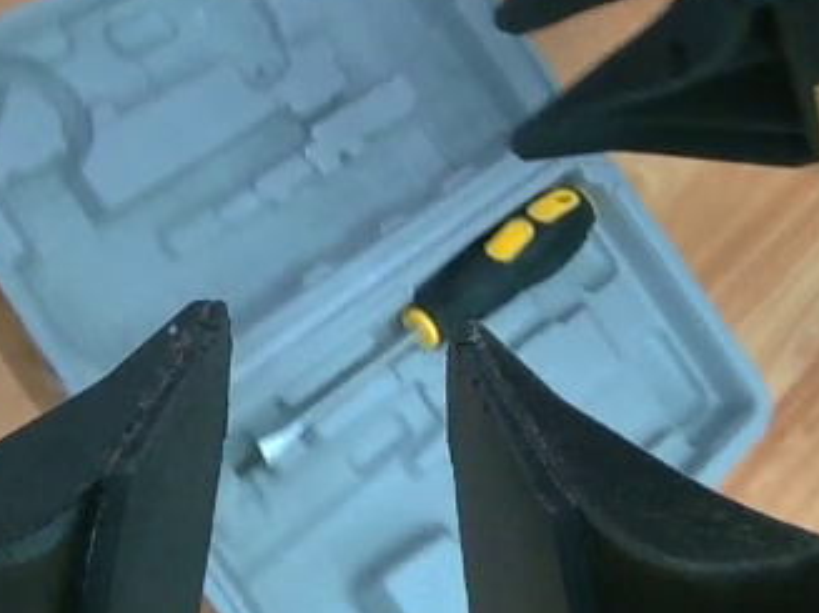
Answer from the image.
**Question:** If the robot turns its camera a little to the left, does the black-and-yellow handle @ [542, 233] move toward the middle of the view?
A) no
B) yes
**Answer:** A

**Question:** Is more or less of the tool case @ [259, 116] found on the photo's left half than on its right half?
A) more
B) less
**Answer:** A

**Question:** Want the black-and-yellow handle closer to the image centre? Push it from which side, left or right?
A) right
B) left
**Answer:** A

